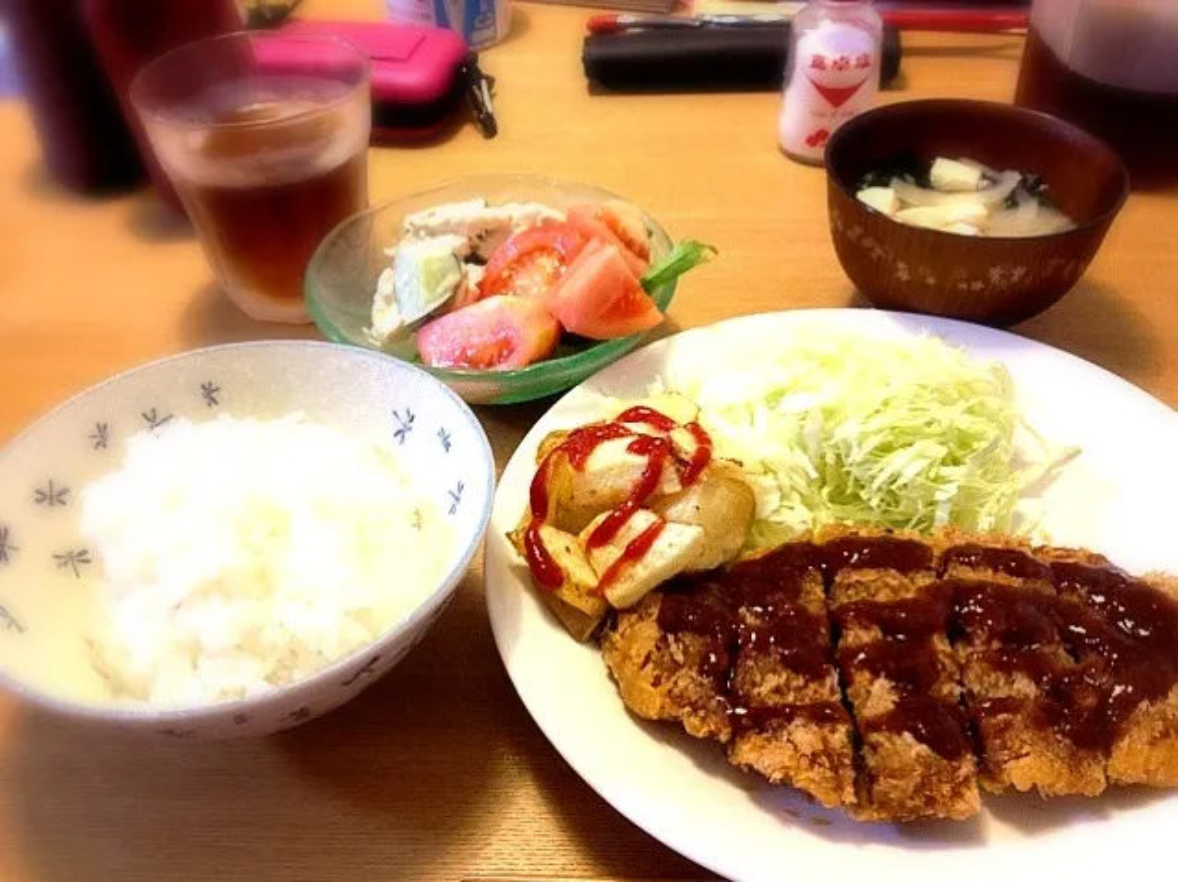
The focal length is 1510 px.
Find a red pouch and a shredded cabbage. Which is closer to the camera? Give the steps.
Red pouch: at (403, 72), depth ≈ 65.4 cm
Shredded cabbage: at (872, 434), depth ≈ 46.2 cm
Compare the depths: 46.2 < 65.4
Closer to the camera: shredded cabbage
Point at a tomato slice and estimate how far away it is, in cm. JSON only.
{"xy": [490, 334], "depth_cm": 48.3}
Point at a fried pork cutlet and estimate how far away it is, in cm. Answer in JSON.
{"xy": [901, 679], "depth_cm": 38.0}
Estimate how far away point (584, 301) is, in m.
0.481
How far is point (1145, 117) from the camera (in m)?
0.594
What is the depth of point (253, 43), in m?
0.556
